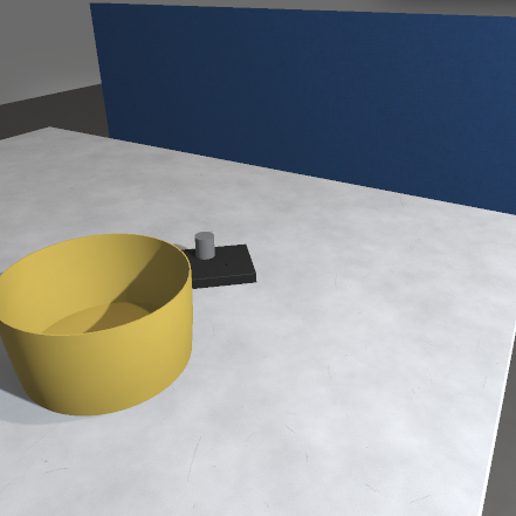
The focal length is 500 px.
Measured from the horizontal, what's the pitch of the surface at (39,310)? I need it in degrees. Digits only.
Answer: 85
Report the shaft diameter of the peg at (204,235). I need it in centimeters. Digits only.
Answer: 2.1
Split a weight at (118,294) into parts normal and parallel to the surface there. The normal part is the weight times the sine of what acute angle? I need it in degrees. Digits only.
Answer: 6
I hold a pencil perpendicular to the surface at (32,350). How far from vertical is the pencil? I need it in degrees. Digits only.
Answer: 88
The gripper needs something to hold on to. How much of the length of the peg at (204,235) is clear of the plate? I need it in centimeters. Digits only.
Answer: 2.4
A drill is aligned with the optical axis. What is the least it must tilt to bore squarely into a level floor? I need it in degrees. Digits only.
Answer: 61
